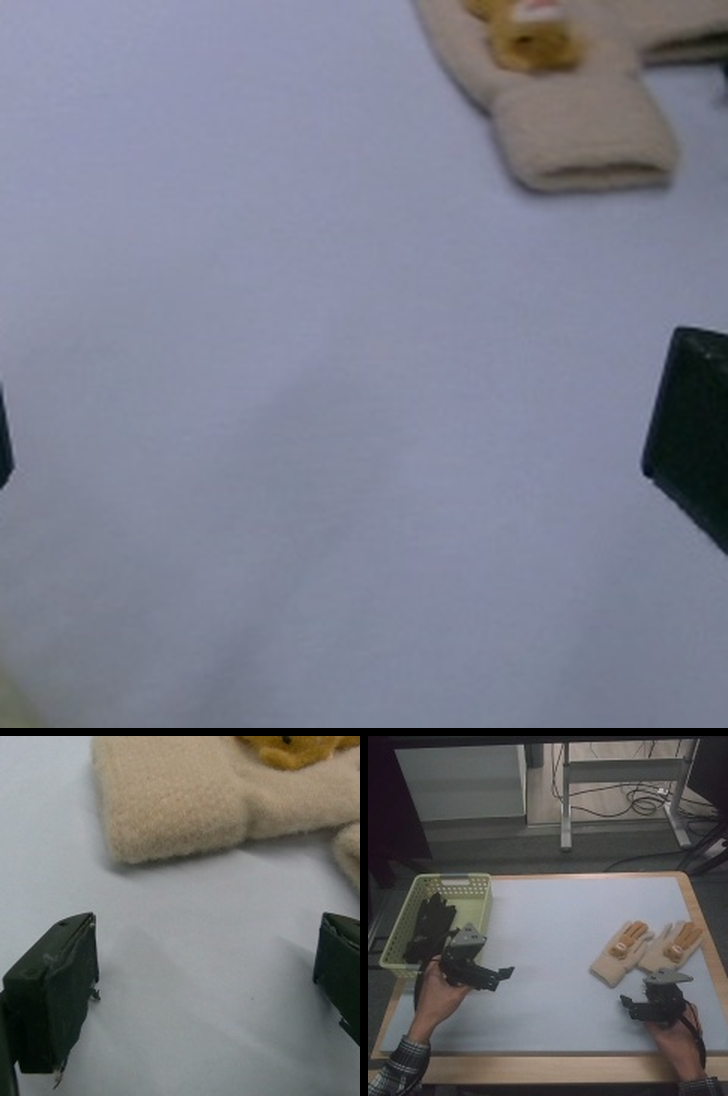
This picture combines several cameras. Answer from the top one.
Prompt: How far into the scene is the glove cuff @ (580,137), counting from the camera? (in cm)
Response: 29cm

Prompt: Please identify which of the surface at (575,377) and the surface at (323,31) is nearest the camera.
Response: the surface at (575,377)

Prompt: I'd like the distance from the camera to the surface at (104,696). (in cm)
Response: 18cm

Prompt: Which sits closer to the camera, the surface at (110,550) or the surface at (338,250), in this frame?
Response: the surface at (110,550)

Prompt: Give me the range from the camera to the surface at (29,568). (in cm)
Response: 19cm

